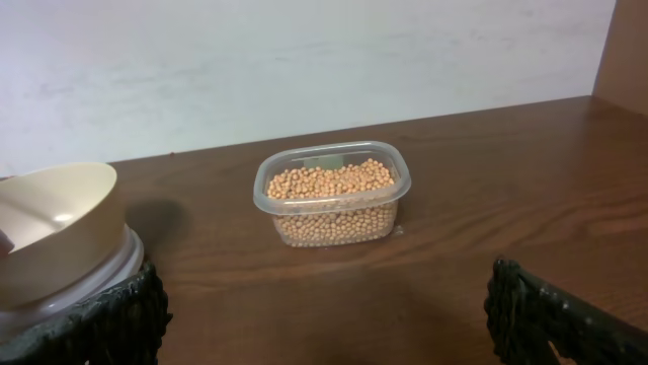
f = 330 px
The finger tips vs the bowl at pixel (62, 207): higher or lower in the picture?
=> Lower
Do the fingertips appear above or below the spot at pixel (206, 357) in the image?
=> Above
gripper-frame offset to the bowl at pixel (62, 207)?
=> 29.9 cm to the left, 11.1 cm down, 25.3 cm forward
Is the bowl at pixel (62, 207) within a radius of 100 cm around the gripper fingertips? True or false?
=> True
